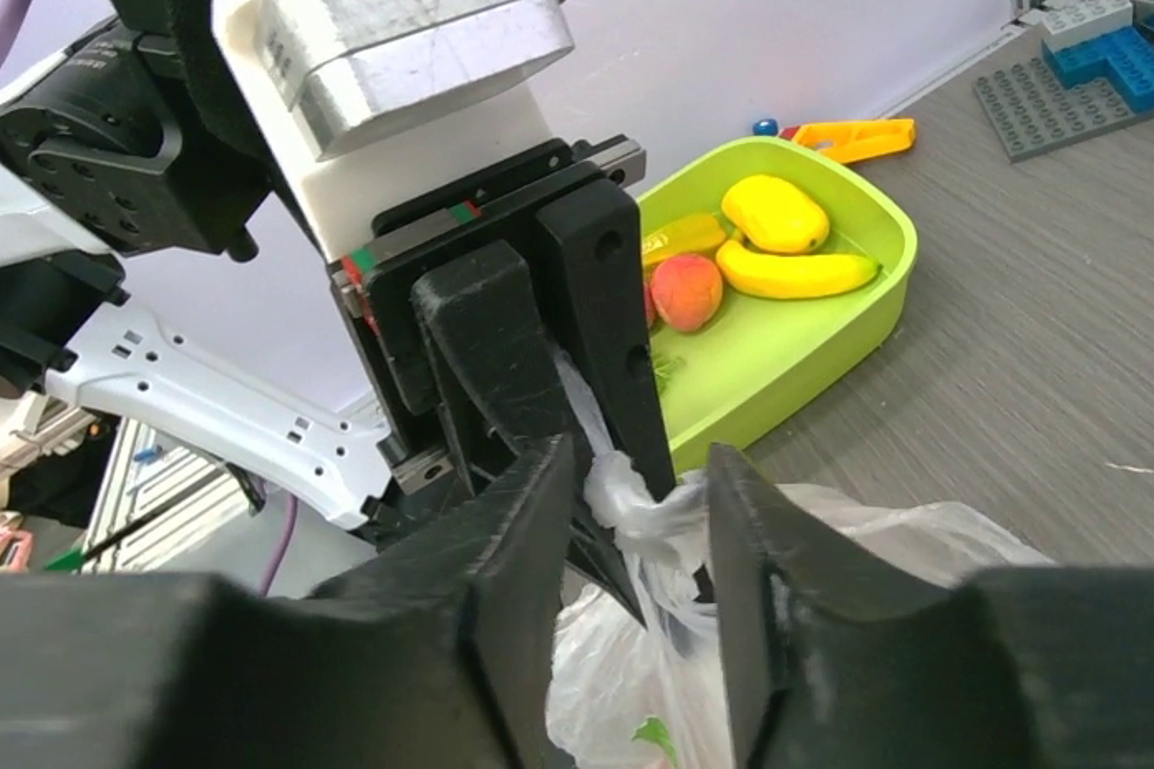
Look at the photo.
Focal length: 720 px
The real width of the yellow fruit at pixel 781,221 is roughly 6 cm.
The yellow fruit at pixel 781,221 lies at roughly 63 cm from the camera.
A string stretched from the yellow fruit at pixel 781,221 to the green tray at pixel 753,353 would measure 12 cm.
